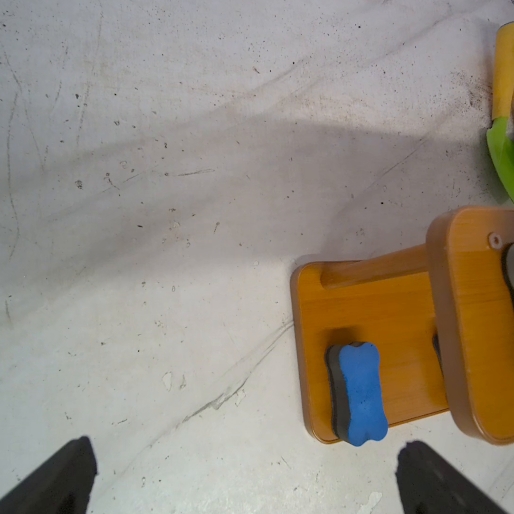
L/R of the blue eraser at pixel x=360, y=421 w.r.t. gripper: right
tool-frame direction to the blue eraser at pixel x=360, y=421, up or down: down
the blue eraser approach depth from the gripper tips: 10.6 cm
